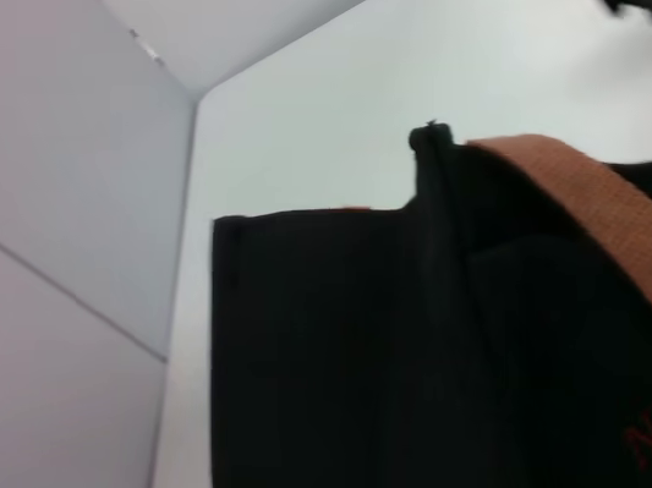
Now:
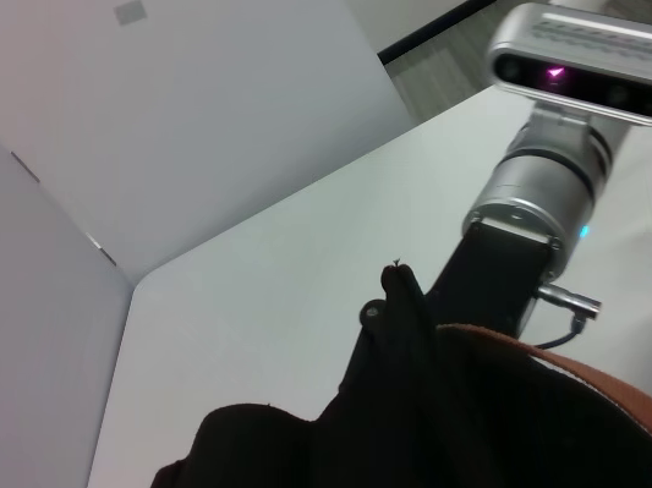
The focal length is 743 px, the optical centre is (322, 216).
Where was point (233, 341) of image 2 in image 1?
[297, 156]
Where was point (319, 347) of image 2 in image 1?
[381, 161]
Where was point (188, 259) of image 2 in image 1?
[247, 78]
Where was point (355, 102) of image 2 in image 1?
out of view
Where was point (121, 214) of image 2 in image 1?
[180, 33]
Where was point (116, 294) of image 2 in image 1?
[181, 111]
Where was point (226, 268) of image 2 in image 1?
[286, 86]
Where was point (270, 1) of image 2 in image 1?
out of view
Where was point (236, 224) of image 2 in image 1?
[292, 42]
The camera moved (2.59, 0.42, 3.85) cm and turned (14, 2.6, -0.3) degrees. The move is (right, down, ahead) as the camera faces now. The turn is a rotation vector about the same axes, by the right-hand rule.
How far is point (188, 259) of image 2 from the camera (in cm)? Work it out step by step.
Match in image 1: (247, 78)
Lens distortion: small
With the camera's turn undone = (247, 78) rotated by (-14, -2.6, 0.3) degrees = (214, 260)
Parallax in x = 214 - 188 = 26 px
Pixels from centre = 214 - 322 = -108 px
Depth = (focal length * move right - pixels from centre * move ahead) / parallax = (743 * 2.59 - (-108) * 3.85) / 26 = (1924.37 - (-415.8)) / 26 = 2340.17 / 26 = 90.0 cm
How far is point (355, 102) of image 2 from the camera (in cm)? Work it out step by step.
Match in image 1: out of view, so can't triangulate
Depth by eye: about 87.7 cm
